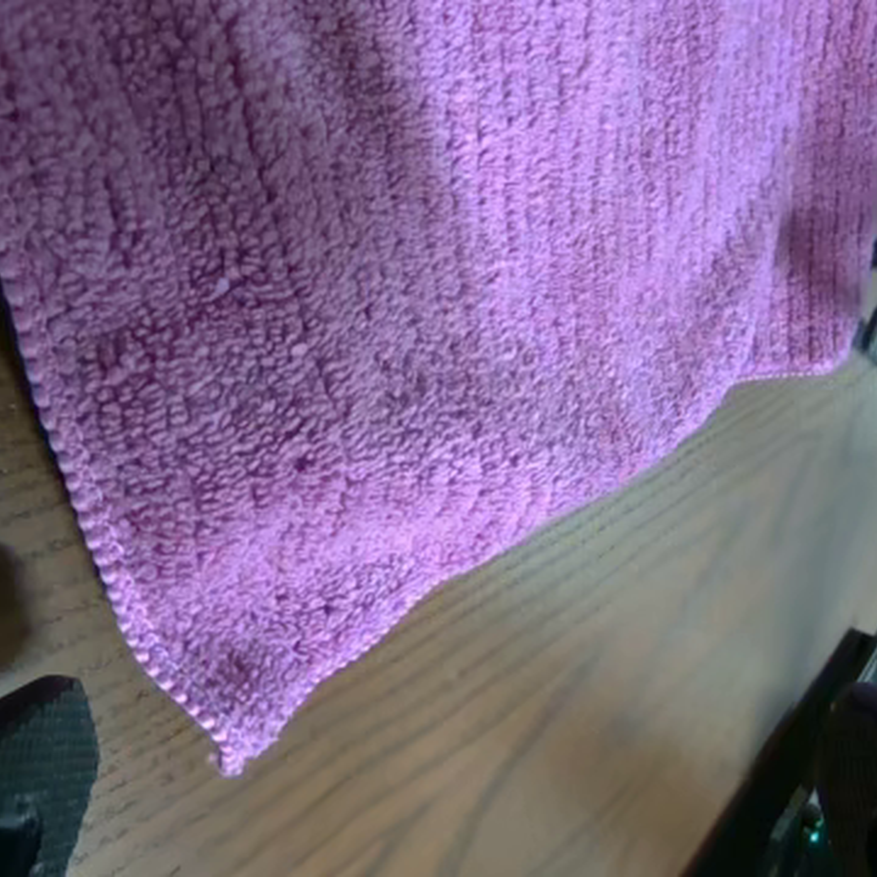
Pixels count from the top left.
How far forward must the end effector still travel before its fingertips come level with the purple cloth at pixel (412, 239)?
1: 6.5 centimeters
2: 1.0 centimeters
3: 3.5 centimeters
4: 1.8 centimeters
1
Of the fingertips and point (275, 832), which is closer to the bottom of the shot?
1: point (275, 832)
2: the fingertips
1
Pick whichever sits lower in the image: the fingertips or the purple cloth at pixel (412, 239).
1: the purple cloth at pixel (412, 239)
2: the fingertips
2
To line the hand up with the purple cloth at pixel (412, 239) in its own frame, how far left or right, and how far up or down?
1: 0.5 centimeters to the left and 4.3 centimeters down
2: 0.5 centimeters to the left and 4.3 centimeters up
2
